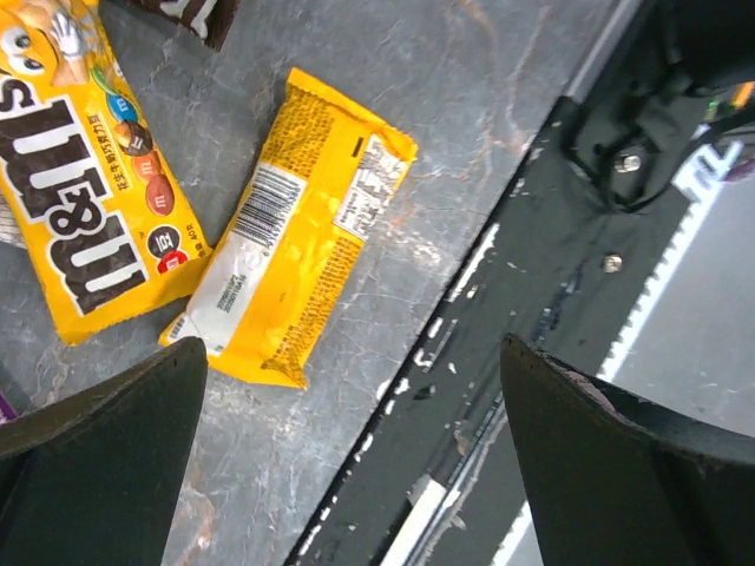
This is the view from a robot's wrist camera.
Prompt: How should the gripper move sideways to get away from the yellow candy bag near (17,59): to the left or to the right?
Response: right

Prompt: Is the lowest yellow packet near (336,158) to the left or right of the yellow candy bag near (17,59) in the image?
Response: right

Prompt: To bring the lowest yellow packet over to the yellow candy bag near (17,59), does the robot need to move it down or up in the image?
Response: up

